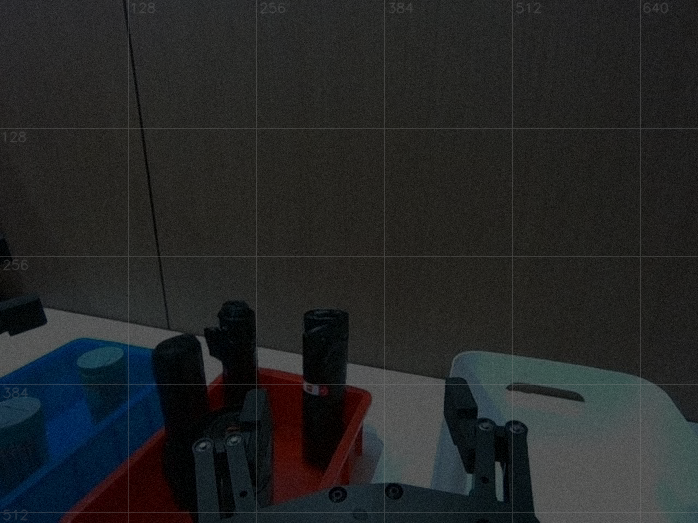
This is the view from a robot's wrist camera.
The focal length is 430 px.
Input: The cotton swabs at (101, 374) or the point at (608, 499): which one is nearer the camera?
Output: the point at (608, 499)
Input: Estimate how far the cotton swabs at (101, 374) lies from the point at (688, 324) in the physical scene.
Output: approximately 680 mm
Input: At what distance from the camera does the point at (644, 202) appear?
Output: approximately 476 mm
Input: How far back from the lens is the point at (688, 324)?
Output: approximately 501 mm
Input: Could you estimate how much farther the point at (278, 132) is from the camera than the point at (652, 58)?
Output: approximately 146 mm
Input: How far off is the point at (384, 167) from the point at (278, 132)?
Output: approximately 153 mm
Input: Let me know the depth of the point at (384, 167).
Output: approximately 552 mm
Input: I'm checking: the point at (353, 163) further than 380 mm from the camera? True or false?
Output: true
